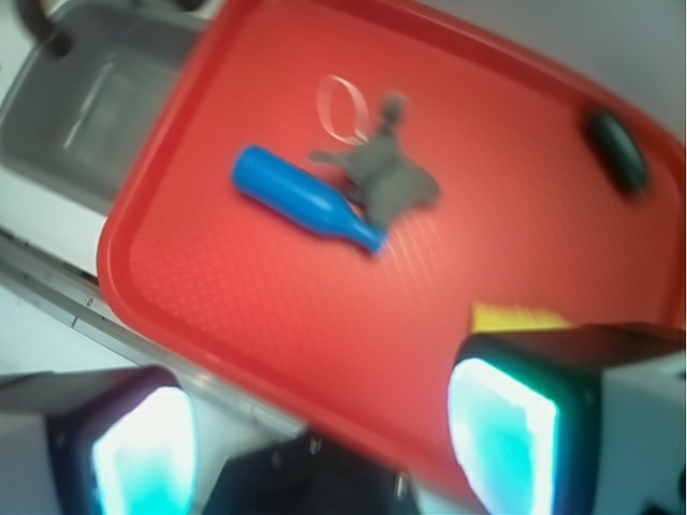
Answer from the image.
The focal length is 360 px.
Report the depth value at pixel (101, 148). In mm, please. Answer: approx. 276 millimetres
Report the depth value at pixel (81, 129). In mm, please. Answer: approx. 278 millimetres
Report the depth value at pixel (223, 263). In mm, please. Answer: approx. 257 millimetres
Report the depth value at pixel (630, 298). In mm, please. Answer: approx. 247 millimetres
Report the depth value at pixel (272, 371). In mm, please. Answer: approx. 248 millimetres
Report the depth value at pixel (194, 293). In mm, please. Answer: approx. 256 millimetres
